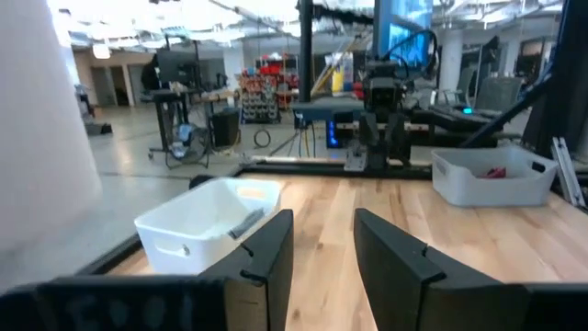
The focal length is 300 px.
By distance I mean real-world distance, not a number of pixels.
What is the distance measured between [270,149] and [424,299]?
327.5cm

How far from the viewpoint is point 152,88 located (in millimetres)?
3234

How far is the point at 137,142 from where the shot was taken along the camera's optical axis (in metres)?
3.96

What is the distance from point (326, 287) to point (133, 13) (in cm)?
487.5

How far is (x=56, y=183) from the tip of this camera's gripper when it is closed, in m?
0.17

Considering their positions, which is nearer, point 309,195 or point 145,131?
point 309,195

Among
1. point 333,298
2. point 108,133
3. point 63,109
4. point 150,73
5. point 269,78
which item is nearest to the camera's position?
point 63,109

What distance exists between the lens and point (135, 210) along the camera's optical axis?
2.19m

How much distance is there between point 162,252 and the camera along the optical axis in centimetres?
37.1

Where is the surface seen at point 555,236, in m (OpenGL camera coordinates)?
(0.320, -0.084, -0.363)

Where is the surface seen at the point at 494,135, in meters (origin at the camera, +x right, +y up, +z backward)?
(0.475, 0.079, -0.707)

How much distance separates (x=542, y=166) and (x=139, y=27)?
4.83m

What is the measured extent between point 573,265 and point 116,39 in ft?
16.88

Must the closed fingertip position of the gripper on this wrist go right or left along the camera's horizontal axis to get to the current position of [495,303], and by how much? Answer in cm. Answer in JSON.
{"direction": "right", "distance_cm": 1.7}

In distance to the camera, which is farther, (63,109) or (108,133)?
(108,133)

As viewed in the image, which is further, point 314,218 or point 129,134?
point 129,134

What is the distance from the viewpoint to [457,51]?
331.0cm

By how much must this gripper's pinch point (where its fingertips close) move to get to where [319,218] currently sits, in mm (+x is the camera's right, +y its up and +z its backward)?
(25, -57, -347)

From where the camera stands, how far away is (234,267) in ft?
0.21

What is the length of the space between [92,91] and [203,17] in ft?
7.00

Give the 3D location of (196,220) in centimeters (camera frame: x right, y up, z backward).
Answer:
(-15.8, -8.1, -46.8)

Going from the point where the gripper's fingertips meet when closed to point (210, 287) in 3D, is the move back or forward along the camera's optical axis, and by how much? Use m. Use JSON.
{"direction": "back", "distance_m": 0.074}

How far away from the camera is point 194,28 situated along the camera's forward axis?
4.08 m

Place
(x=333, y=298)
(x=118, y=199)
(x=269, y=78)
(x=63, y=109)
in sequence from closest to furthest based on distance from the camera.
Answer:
(x=63, y=109)
(x=333, y=298)
(x=118, y=199)
(x=269, y=78)

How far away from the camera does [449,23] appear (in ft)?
10.61

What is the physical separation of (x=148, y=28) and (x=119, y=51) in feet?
2.06

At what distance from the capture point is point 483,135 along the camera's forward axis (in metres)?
0.66
